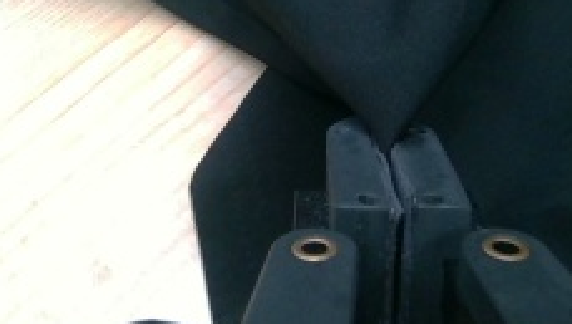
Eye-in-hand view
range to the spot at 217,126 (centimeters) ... 16.1
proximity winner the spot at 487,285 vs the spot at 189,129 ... spot at 487,285
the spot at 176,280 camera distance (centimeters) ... 14.5
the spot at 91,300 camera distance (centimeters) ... 14.6
